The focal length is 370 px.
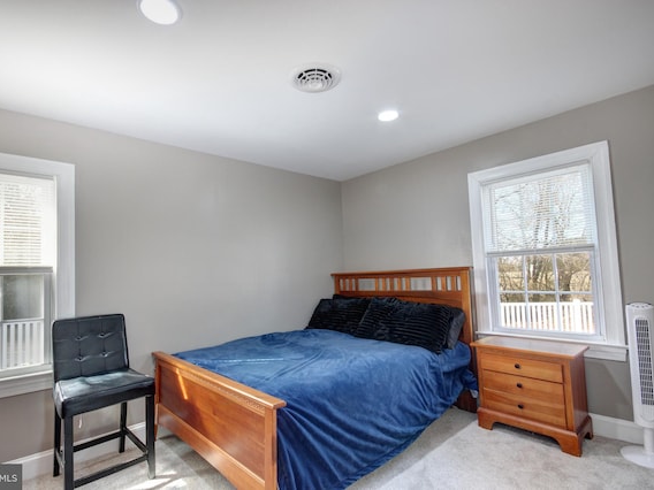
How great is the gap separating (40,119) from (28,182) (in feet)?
1.50

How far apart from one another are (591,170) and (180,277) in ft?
10.9

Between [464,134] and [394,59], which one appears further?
[464,134]

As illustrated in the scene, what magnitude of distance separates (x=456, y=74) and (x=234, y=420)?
7.74 feet

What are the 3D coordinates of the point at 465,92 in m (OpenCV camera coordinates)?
(0.91, -1.01, 2.49)

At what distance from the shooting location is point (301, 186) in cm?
425

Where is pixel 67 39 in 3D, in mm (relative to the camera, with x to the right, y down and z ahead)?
(-1240, -981, 1718)

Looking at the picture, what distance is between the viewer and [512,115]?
115 inches

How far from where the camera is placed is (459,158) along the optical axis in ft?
11.6

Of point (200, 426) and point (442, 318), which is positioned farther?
point (442, 318)

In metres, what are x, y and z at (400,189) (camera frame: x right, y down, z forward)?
(0.78, -0.60, 4.03)

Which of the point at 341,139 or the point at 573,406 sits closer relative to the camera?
the point at 573,406

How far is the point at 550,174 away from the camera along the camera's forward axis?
120 inches

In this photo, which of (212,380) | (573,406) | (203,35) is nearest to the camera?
(203,35)

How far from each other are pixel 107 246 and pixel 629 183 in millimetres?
3783

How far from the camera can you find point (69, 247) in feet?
8.35

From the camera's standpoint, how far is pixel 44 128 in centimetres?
253

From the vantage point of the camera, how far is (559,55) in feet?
6.96

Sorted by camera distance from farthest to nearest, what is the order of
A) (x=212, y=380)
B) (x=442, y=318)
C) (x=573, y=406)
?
(x=442, y=318), (x=573, y=406), (x=212, y=380)

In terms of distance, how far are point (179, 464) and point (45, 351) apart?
1.20 metres

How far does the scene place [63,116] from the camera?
8.30 feet

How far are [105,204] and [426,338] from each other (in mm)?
2738

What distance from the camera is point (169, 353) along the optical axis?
9.87 ft
